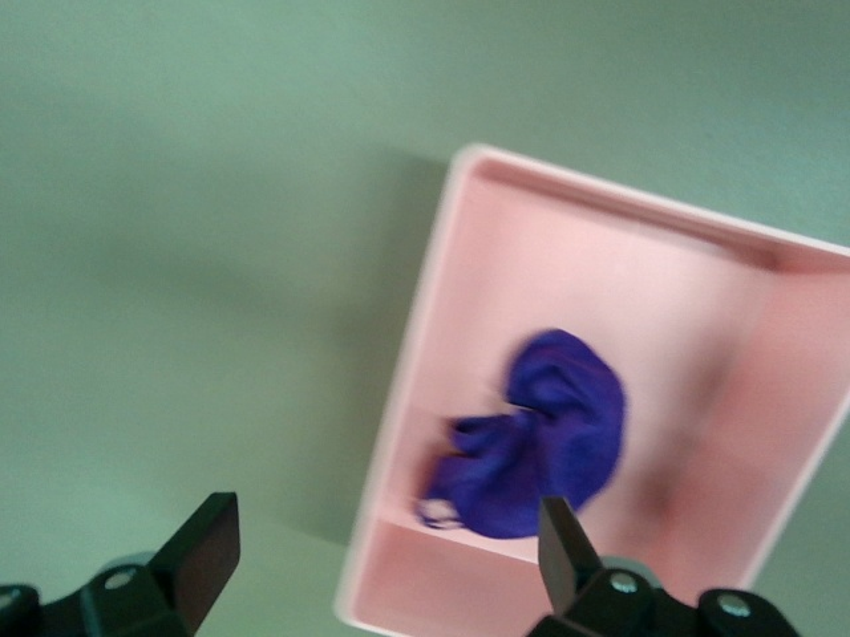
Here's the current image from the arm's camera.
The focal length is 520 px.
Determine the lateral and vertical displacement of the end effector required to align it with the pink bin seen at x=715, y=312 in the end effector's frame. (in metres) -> right by 0.218 m / up by 0.042 m
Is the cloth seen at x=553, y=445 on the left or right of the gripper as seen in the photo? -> right
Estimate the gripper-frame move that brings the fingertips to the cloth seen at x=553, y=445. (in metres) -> right by 0.097 m / down by 0.046 m / forward by 0.178 m
